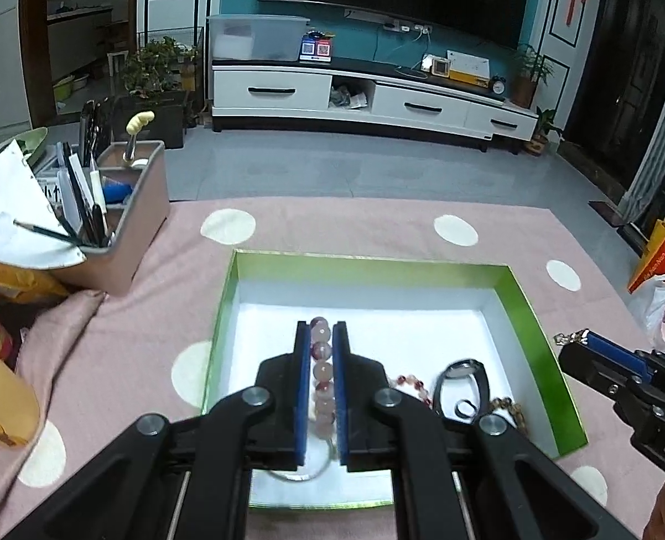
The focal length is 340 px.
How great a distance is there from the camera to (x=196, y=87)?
4.966ft

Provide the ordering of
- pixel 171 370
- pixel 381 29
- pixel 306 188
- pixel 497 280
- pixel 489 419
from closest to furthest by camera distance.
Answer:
pixel 489 419 < pixel 171 370 < pixel 497 280 < pixel 306 188 < pixel 381 29

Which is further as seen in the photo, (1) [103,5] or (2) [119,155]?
(1) [103,5]

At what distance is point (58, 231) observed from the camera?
0.236m

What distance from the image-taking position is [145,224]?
34.8 centimetres

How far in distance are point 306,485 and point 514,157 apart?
240.7 cm

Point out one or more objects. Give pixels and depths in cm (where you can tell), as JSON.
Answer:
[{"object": "brown desk organiser", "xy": [120, 226], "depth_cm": 28.5}, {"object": "pale pink bead bracelet", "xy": [321, 375]}, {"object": "black watch", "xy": [462, 381], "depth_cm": 30.0}, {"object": "green box", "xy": [534, 331], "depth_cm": 27.1}, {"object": "brown bead bracelet", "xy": [507, 405]}]

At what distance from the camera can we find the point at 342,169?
1498mm

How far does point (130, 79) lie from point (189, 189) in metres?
0.820

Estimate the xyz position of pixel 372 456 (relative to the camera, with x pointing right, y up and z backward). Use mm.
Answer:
(9, -41, -67)

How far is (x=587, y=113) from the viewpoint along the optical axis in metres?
2.053

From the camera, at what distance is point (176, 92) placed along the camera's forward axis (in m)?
1.423

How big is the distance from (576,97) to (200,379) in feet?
10.213

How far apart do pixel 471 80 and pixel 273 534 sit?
2.347m

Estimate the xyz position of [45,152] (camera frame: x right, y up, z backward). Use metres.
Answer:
(-0.377, 0.146, -0.306)

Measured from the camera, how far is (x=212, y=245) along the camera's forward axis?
388 mm

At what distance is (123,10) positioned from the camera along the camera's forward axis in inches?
87.42

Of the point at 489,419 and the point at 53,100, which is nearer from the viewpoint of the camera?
the point at 489,419
